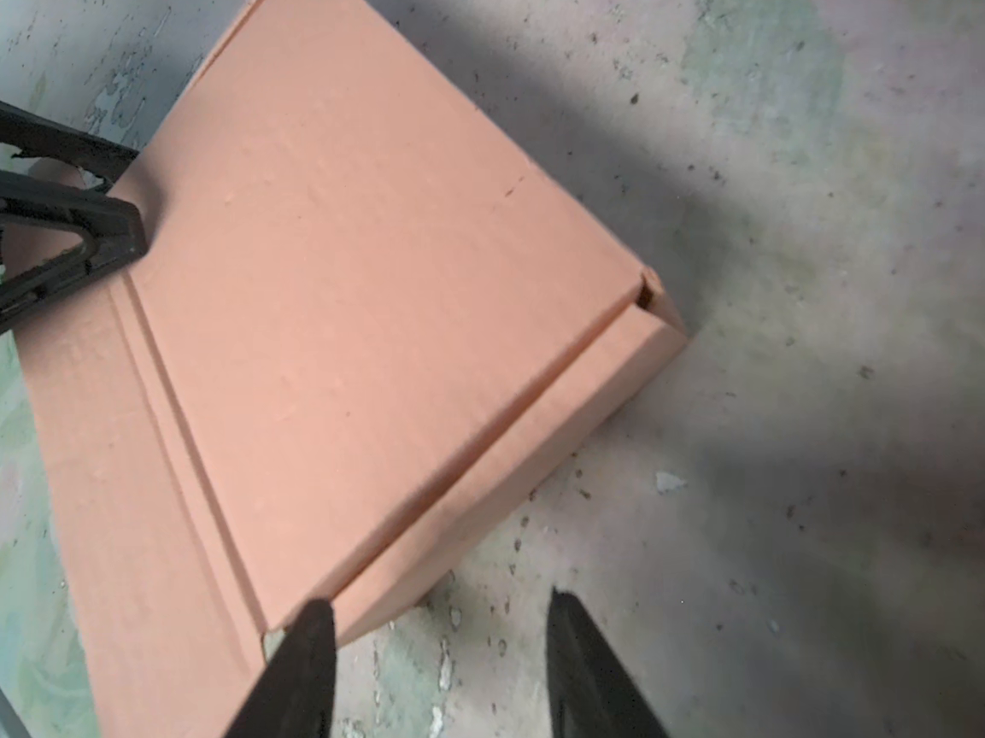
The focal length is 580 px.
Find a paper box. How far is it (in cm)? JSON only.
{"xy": [374, 332], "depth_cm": 12.6}
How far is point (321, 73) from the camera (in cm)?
15.6
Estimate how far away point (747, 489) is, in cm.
12.5
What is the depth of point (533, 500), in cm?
14.8
